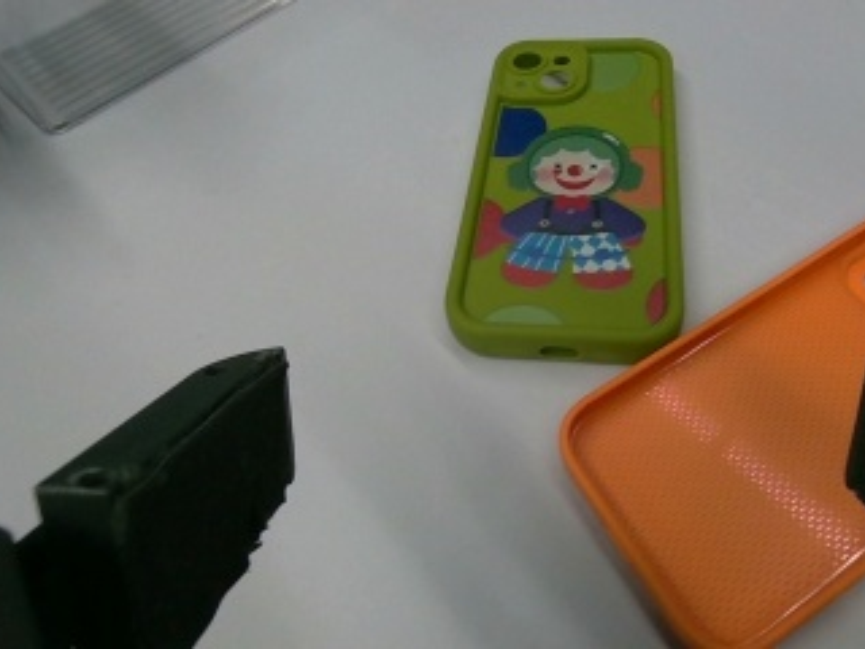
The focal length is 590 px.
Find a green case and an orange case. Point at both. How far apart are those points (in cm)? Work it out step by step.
Green case: at (563, 287), depth ≈ 18.7 cm
Orange case: at (706, 439), depth ≈ 16.5 cm
Gap across the image ≈ 5.8 cm
Depth gap = 18.7 - 16.5 = 2.2 cm
Distance = sqrt(gap across the image^2 + depth gap^2) = sqrt(5.8^2 + 2.2^2) = 6.2 cm
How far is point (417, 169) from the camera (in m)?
0.239
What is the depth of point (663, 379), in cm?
17.6
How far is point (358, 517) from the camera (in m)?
0.167
